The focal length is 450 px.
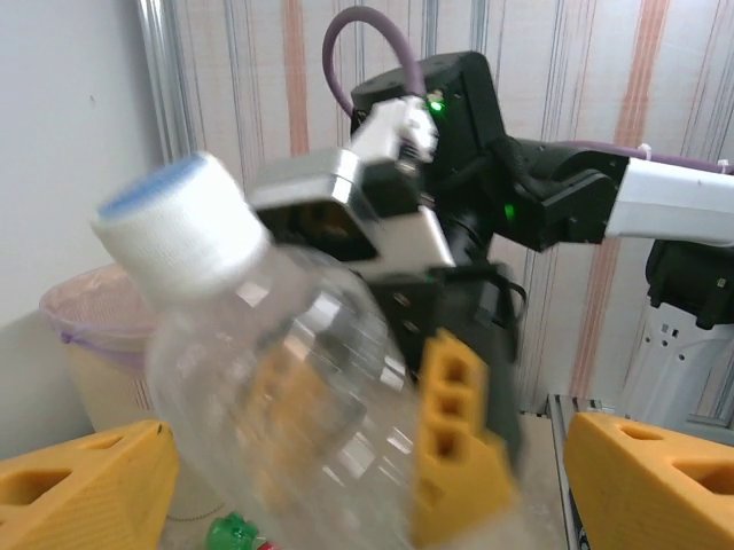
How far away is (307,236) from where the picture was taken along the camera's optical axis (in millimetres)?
166

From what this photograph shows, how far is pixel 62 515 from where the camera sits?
62 mm

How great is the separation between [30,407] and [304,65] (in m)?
0.703

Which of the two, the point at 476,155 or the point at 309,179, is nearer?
the point at 309,179

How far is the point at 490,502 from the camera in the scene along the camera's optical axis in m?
0.135

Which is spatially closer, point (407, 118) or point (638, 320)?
point (407, 118)

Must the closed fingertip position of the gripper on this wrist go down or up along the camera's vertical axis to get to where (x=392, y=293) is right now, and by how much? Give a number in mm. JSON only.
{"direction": "up", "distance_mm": 26}

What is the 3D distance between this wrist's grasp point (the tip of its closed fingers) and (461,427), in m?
0.052

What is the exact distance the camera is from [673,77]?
61.4cm

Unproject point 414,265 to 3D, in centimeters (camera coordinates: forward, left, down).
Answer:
(18.2, -2.1, -0.3)

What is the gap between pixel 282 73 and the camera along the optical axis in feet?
2.485

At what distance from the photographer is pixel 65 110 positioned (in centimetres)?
70.2

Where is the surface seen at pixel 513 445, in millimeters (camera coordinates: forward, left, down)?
(143, -49, 56)

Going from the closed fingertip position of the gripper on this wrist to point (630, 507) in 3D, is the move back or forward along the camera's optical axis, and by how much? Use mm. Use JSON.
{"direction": "back", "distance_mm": 23}

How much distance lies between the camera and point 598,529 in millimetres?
82

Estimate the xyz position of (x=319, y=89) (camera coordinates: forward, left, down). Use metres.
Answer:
(0.752, 0.073, -0.308)

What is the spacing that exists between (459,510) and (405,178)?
10.7cm

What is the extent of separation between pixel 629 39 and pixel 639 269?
0.343 metres

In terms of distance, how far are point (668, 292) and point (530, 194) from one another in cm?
27.5

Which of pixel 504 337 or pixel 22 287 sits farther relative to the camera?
pixel 22 287

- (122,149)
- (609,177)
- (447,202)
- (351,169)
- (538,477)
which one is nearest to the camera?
(351,169)

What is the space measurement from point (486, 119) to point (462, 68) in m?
0.030

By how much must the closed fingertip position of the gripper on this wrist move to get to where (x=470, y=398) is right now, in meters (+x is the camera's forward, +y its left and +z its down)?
(0.047, -0.033, 0.005)

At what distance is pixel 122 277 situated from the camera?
0.658 meters

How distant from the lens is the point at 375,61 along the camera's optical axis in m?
0.713

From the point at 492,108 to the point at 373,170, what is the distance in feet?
0.388

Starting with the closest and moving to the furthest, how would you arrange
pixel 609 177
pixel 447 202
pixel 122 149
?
pixel 447 202, pixel 609 177, pixel 122 149
